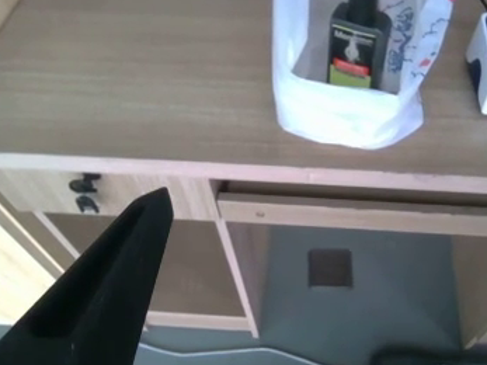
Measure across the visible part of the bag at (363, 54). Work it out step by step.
Actual size ≈ 17.3 cm
Opposite edges: (272, 54), (437, 54)
Apparent size = 437 - 272 = 165 px
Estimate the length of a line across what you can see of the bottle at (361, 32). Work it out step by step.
Actual size ≈ 6.3 cm
Opposite edges: (331, 30), (388, 35)
Apparent size = √((388 - 331)² + (35 - 30)²) = 57 px
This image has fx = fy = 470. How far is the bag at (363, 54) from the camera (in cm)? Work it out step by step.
Distance = focal length · actual size / apparent size = 470 · 17.3 / 165 = 49.3 cm
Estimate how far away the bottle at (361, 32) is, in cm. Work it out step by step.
Distance = focal length · actual size / apparent size = 470 · 6.3 / 57 = 51.9 cm
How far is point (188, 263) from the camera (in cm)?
111.8
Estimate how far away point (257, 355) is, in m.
1.132
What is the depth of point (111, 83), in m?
0.588
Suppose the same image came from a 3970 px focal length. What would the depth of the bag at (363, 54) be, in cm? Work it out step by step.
Distance = focal length · actual size / apparent size = 3970 · 17.3 / 165 = 416.2 cm
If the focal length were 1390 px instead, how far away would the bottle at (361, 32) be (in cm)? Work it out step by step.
Distance = focal length · actual size / apparent size = 1390 · 6.3 / 57 = 153.6 cm
